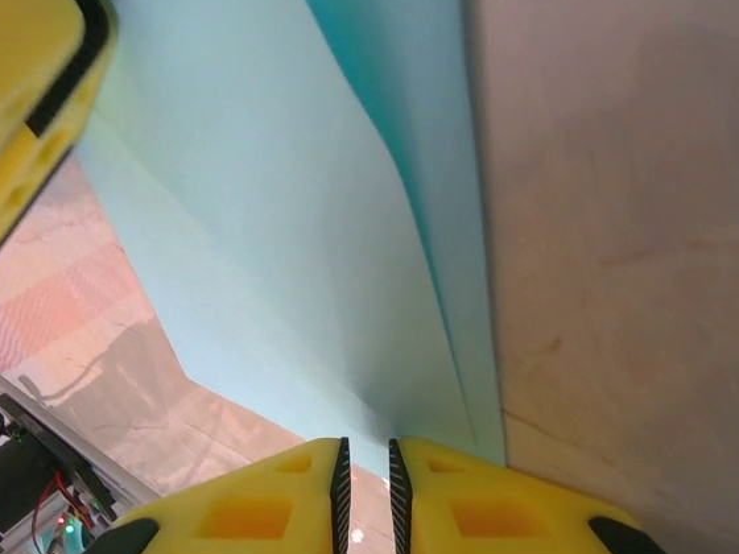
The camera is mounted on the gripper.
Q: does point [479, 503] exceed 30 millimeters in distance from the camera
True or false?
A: True
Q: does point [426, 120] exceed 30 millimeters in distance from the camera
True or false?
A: True
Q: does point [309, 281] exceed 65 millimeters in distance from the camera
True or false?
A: True
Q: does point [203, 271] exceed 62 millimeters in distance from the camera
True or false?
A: True
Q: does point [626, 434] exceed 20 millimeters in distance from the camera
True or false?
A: True
